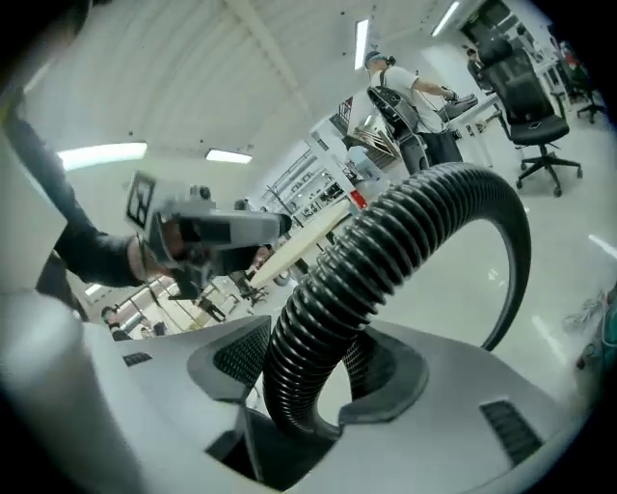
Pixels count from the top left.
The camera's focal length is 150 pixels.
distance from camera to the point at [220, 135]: 200.0 cm
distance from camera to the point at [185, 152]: 172.7 cm
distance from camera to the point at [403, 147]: 102.4 cm
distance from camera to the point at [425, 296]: 78.6 cm
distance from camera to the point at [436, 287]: 76.9 cm
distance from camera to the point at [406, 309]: 83.5 cm
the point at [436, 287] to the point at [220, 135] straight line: 347.2 cm
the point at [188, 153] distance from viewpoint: 179.2 cm
